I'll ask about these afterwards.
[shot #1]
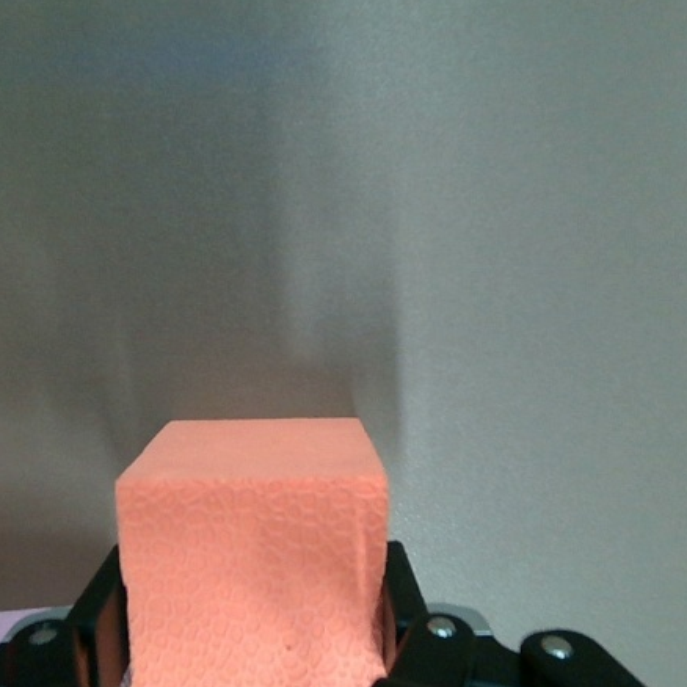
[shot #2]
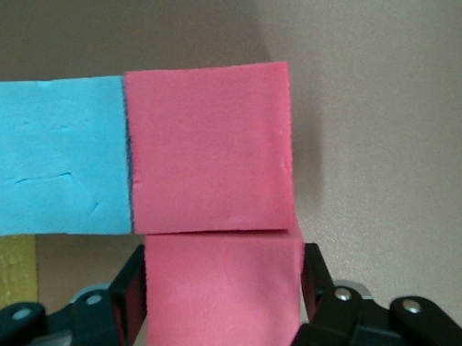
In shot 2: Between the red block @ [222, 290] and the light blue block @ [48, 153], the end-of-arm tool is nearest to the red block.
